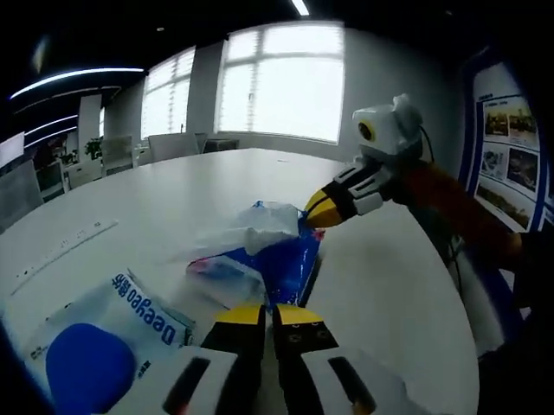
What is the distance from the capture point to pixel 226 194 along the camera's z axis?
0.424m

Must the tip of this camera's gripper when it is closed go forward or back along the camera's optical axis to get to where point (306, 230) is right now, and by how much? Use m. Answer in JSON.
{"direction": "forward", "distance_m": 0.083}

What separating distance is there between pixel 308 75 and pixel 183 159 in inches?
71.92

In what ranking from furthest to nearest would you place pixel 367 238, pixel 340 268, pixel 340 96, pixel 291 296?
pixel 340 96
pixel 367 238
pixel 340 268
pixel 291 296

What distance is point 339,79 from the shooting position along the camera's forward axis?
1531 millimetres

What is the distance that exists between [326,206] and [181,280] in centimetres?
18.1

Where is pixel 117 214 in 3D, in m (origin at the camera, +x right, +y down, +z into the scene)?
(-0.328, -0.008, 0.276)

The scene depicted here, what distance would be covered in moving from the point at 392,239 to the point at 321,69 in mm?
2220

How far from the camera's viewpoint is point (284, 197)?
1.443 feet

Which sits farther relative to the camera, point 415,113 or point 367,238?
point 367,238

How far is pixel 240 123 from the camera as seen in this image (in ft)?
7.434

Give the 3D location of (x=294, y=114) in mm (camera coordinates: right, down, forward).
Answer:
(238, -1254, 1934)

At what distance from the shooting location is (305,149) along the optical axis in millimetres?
1985

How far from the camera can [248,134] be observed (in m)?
2.225

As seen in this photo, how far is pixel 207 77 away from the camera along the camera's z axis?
2111mm

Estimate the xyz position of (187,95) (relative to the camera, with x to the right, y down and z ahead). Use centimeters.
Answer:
(-152.6, -215.5, 238.4)

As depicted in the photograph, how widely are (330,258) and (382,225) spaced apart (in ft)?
0.663

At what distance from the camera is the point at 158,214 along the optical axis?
29.9cm

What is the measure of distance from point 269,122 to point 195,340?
2390 millimetres

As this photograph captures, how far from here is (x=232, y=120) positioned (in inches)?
90.75

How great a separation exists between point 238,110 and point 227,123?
267 millimetres

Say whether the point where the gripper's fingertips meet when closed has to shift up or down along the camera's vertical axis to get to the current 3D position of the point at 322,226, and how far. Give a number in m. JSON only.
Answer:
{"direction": "up", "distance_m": 0.042}

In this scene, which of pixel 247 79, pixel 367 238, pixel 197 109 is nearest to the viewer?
pixel 367 238

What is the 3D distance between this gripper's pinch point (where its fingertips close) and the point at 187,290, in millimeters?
98

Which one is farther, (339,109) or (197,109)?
(197,109)

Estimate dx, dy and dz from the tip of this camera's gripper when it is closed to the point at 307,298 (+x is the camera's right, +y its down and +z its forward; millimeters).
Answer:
(36, 31, 47)
